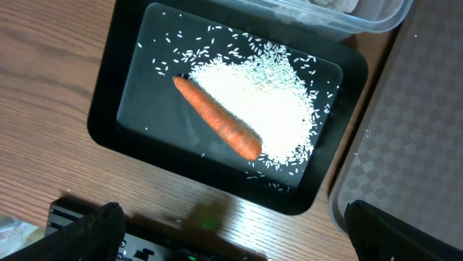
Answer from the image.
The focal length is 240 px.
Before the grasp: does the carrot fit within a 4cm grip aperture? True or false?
true
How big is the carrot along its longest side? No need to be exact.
14cm
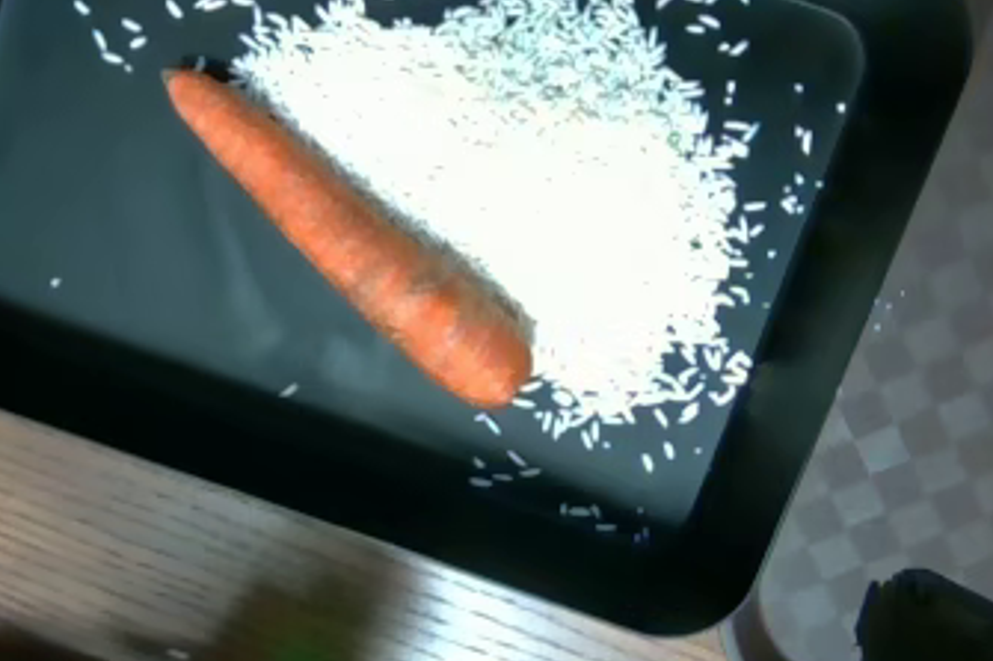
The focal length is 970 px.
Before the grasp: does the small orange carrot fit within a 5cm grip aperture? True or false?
true
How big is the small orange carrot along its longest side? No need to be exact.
13cm
